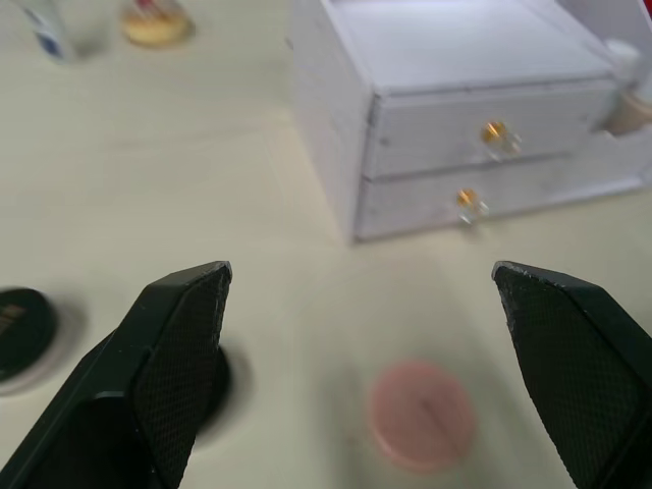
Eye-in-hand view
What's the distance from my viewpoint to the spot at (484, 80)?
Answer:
8.7 in
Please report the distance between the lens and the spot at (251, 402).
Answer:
8.5 in
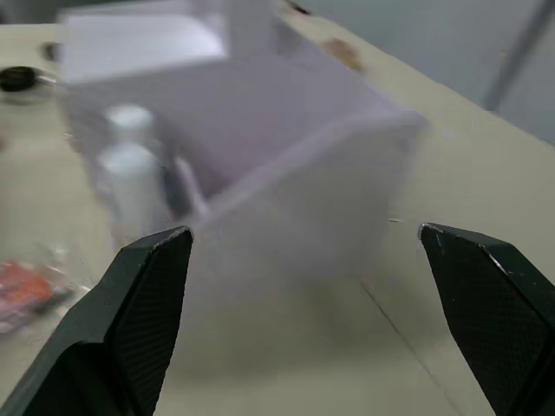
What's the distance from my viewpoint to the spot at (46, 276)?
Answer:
9.6 in
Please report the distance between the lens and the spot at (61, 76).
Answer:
8.4 in
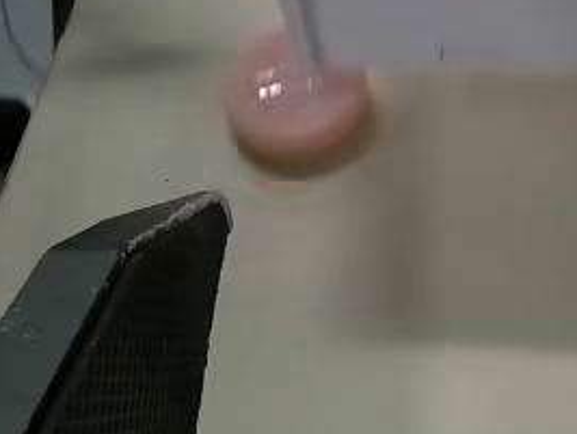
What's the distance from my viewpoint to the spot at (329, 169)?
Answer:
12.6 in
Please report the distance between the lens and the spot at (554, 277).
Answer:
11.0 in
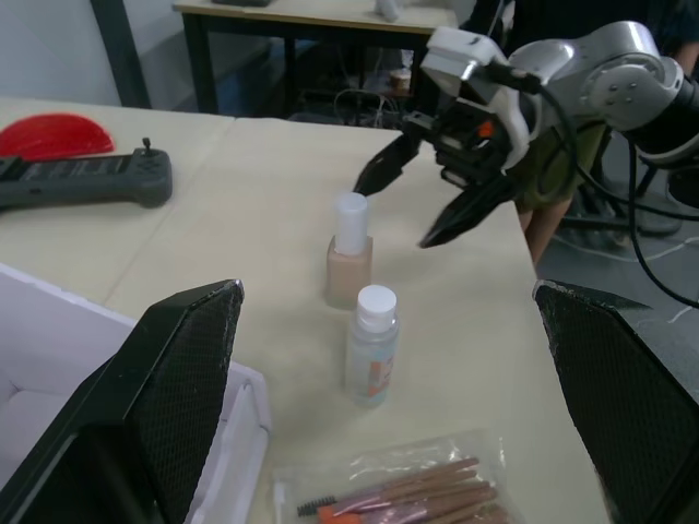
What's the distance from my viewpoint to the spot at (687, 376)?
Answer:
2.3 in
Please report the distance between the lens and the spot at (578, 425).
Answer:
3.3 in
